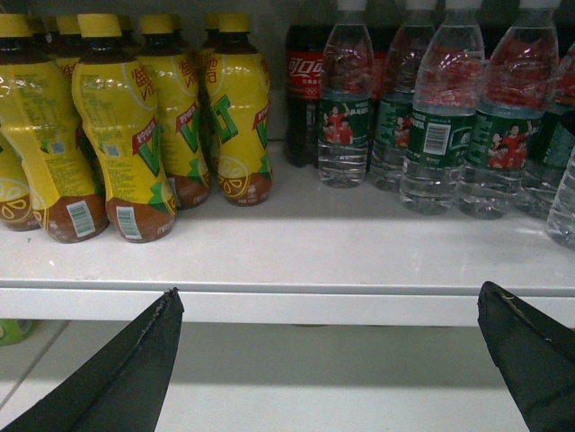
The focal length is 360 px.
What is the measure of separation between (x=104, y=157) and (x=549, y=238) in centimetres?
44.9

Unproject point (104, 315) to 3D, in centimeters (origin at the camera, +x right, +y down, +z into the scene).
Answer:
(-17.0, 8.1, 32.1)

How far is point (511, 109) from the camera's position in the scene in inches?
13.62

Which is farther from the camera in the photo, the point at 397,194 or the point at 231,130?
the point at 397,194

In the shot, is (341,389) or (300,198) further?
(341,389)

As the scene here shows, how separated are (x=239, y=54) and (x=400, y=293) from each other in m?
0.277

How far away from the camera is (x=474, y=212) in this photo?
0.414m

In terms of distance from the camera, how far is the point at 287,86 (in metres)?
0.498

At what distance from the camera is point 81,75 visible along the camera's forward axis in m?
0.286

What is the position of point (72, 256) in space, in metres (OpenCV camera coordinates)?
(-0.217, 0.031, 0.349)

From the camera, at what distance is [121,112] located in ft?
0.980

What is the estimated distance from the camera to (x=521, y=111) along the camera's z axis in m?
0.344

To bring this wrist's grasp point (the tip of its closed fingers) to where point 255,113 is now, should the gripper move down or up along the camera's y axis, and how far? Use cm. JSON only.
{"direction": "up", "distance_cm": 14.0}

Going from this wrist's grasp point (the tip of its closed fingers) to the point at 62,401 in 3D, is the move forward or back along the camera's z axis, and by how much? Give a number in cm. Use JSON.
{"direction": "back", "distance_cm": 3.8}

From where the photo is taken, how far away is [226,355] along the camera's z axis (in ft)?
1.843

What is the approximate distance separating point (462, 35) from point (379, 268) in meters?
0.235

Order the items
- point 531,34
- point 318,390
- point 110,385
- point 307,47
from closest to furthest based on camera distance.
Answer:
1. point 110,385
2. point 531,34
3. point 307,47
4. point 318,390

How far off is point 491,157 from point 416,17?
0.171 m

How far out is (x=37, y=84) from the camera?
295 mm

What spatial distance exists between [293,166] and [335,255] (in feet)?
0.770

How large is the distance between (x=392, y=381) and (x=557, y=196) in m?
0.328

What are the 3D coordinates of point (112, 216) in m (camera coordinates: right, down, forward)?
(-0.177, -0.008, 0.349)

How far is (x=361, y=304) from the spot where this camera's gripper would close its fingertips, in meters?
0.224

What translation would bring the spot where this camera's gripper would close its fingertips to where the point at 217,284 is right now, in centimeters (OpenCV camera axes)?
(-7.7, 3.0, 21.8)

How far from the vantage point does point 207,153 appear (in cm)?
43.8

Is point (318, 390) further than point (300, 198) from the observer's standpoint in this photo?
Yes

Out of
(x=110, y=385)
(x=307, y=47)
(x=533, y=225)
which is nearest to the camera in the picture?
(x=110, y=385)
